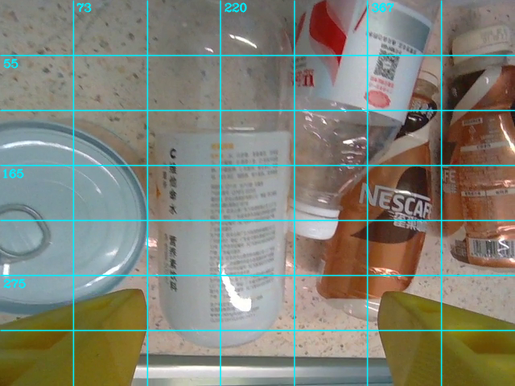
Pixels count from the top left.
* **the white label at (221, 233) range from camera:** 13.2cm.
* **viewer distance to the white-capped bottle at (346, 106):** 14.6cm.
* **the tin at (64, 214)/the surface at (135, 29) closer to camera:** The tin at (64, 214).
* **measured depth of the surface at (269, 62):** 14.0cm.
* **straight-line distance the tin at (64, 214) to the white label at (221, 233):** 6.0cm.
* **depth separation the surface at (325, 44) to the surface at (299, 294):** 8.9cm.
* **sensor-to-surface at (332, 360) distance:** 25.9cm.
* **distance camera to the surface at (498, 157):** 20.2cm.
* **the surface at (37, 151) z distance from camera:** 10.8cm.
